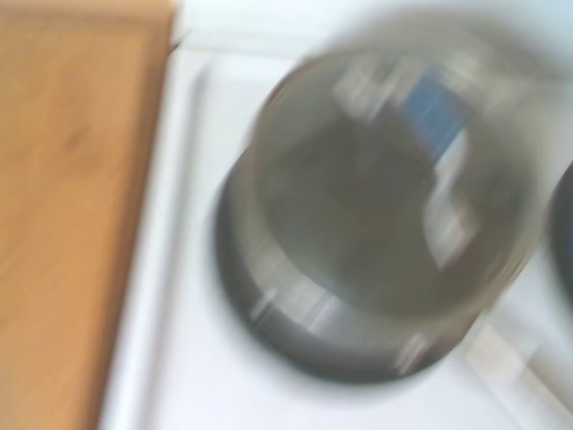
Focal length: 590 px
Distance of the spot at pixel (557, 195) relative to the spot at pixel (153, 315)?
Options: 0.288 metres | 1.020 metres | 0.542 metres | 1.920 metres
0.288 metres
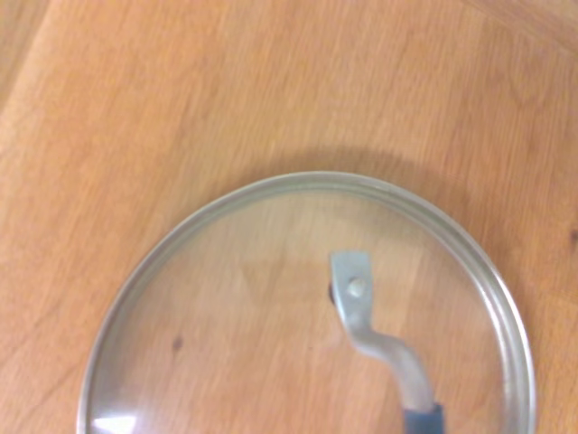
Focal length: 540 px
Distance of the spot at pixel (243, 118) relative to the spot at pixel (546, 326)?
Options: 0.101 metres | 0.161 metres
0.161 metres
